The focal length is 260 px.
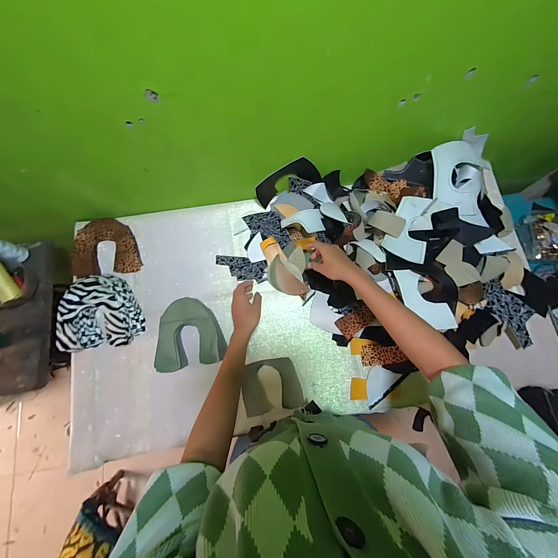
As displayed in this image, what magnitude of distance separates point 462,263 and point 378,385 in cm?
34.2

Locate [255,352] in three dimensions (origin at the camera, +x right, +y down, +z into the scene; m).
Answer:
(-0.059, 0.184, 0.657)

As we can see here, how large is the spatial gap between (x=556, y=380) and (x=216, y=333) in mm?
827

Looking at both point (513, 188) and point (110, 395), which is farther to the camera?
point (513, 188)

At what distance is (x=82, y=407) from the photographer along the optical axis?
612mm

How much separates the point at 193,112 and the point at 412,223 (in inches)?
21.17

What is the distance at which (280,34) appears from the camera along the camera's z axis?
509mm

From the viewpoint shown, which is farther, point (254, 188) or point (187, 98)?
point (254, 188)

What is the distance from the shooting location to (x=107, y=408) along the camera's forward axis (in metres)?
0.623

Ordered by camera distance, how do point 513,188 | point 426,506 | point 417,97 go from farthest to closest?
point 513,188
point 417,97
point 426,506

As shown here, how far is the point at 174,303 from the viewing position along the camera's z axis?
2.070 feet

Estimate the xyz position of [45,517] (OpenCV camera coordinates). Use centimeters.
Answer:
(-103.6, 105.8, 116.3)

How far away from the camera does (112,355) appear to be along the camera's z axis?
2.126 ft

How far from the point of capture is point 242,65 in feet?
1.730

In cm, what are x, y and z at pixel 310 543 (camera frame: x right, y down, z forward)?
(2.3, 19.5, 19.4)

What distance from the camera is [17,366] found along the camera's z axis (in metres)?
0.650

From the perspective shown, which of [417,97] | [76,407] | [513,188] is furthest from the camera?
[513,188]

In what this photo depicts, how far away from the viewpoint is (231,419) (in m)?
0.433

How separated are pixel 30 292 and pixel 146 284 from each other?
11.29 inches

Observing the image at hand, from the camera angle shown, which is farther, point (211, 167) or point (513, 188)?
point (513, 188)

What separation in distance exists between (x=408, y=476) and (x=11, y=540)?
1752mm

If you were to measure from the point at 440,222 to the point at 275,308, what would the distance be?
1.449ft

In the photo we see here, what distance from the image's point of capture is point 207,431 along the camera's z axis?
399 millimetres
